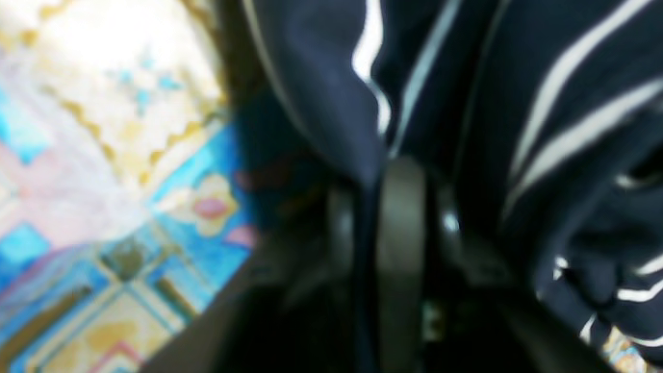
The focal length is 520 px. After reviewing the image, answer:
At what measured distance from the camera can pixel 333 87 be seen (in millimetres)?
98

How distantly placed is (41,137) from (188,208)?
2.9 centimetres

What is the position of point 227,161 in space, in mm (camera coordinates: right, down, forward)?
(-21, -5, 115)

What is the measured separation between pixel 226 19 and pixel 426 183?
0.167ft

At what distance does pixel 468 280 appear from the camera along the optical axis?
8.3 centimetres

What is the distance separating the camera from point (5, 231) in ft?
0.307

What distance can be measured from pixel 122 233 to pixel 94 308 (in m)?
0.015

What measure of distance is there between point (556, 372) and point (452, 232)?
0.036 meters

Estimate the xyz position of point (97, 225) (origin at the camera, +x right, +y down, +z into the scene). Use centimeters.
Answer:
(-4.3, 0.8, 10.2)

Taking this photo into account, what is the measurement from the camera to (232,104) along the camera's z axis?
11.3cm

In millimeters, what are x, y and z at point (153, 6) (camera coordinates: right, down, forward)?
(-31, -32, 100)

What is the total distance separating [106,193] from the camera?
0.102 metres

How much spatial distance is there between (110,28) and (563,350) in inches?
3.53

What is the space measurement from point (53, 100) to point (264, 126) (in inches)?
1.57

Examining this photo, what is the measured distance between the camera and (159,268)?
0.111 metres

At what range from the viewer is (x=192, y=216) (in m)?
0.113

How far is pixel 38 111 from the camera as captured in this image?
3.67 inches

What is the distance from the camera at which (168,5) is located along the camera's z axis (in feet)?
0.334
